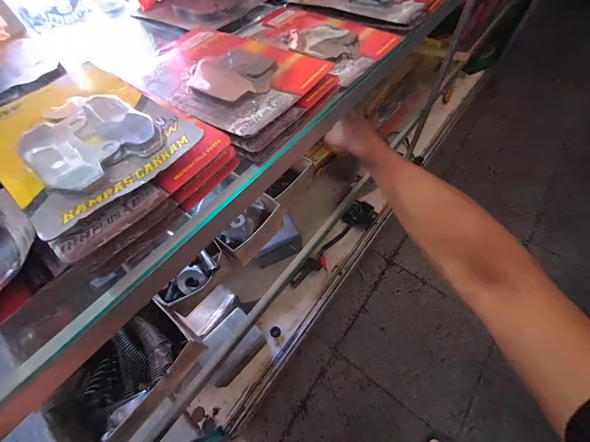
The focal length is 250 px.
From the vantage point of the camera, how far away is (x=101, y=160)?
0.146 meters

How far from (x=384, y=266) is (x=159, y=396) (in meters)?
0.618

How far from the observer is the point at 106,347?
31.5 cm

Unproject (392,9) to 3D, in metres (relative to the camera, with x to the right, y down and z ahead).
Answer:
(0.113, -0.246, 0.296)

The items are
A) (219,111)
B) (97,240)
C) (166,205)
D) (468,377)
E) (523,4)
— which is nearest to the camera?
(97,240)

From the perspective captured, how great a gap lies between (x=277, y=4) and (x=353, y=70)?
0.173m

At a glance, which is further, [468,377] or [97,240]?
[468,377]

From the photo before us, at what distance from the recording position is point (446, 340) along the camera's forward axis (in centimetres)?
63.8

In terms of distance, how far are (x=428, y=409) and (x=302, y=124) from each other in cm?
68.6

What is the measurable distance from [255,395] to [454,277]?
0.418m

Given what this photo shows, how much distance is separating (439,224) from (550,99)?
741mm

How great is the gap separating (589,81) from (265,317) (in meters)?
0.906

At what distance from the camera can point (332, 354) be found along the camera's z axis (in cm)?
63.7

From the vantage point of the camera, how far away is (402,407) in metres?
0.577

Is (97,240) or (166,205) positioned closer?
(97,240)

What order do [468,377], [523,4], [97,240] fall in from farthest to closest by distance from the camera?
[523,4] > [468,377] > [97,240]

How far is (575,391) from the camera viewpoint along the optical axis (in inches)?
8.27

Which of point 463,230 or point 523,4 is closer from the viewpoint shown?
point 463,230

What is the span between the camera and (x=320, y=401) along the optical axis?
59.6 centimetres

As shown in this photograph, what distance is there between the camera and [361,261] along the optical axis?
0.747 metres

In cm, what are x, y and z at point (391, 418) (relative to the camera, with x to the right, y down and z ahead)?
(21.4, 43.8, 56.5)

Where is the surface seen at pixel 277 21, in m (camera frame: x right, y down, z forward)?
(-0.021, -0.245, 0.312)

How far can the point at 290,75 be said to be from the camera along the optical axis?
21.7 cm
